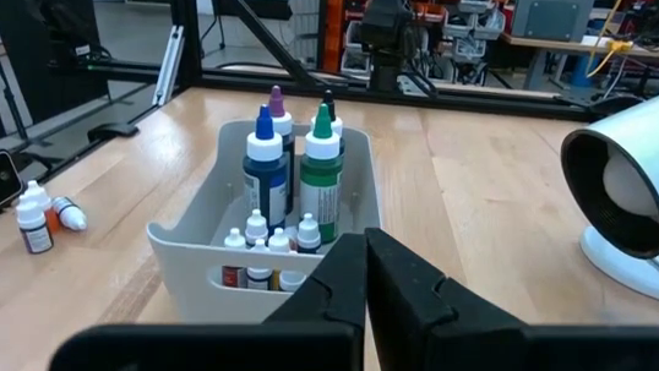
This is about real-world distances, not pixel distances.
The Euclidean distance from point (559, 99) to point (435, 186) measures 43 cm.
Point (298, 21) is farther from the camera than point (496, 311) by 251 cm.
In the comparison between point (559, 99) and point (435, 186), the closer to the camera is point (435, 186).
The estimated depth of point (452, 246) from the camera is 36 cm.
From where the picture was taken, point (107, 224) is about 36 cm away.
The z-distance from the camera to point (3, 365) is 23 cm.
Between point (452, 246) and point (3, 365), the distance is 33 cm.
